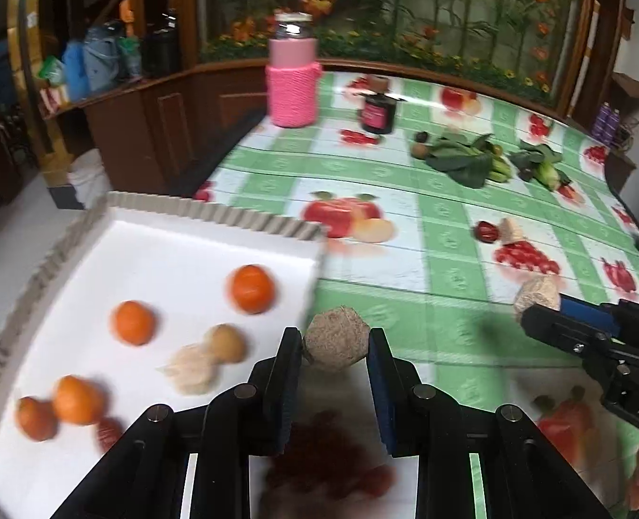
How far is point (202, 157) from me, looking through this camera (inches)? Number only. 14.1
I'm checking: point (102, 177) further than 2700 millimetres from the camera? nope
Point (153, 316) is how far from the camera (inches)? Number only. 7.3
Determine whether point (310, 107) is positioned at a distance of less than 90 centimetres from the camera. yep
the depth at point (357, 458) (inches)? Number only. 5.4
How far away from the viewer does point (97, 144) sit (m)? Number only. 1.127
